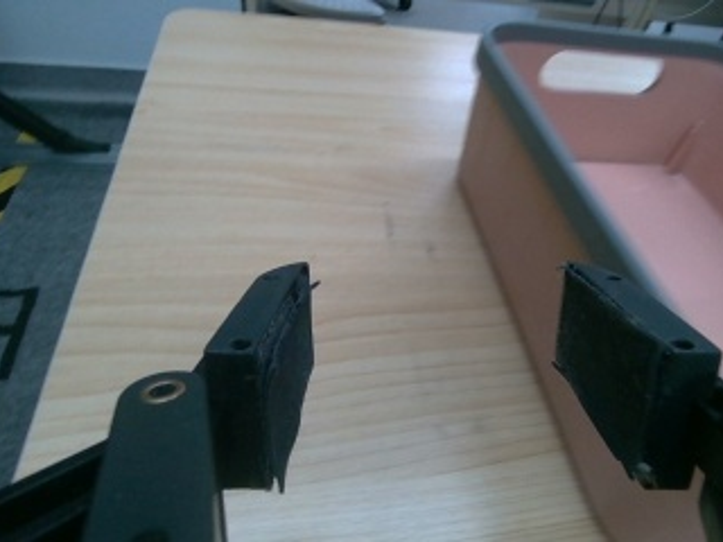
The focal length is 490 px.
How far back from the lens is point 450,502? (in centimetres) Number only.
18
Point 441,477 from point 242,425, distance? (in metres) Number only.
0.13
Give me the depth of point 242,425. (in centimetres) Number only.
7
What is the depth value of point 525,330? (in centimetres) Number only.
23
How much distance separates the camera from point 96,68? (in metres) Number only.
1.30
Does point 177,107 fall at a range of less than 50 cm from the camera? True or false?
true
